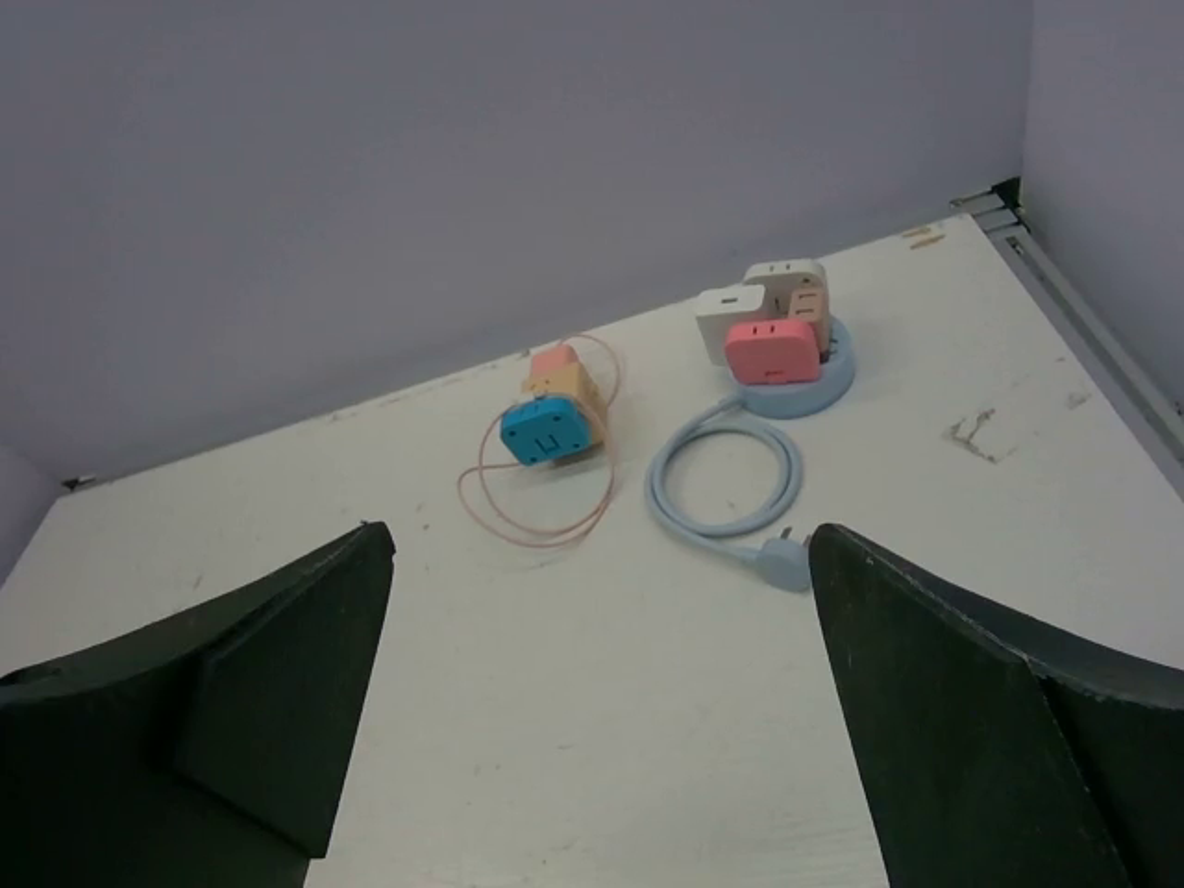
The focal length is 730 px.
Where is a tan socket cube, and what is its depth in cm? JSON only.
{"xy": [568, 380], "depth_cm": 60.5}
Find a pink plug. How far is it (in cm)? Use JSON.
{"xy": [770, 352], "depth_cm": 53.8}
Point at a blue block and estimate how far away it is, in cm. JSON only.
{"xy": [544, 430], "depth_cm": 58.0}
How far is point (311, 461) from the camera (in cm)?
77.1
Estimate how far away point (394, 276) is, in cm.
73.6
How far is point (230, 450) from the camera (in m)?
0.842
